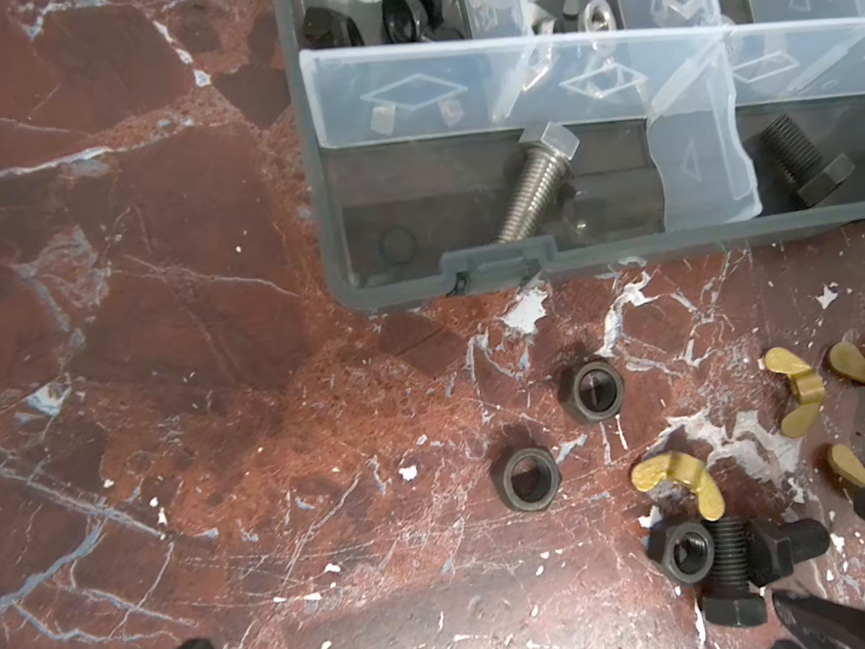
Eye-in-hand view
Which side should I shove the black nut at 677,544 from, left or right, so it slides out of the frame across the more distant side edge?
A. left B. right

B.

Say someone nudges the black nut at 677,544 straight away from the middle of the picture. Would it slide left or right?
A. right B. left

A.

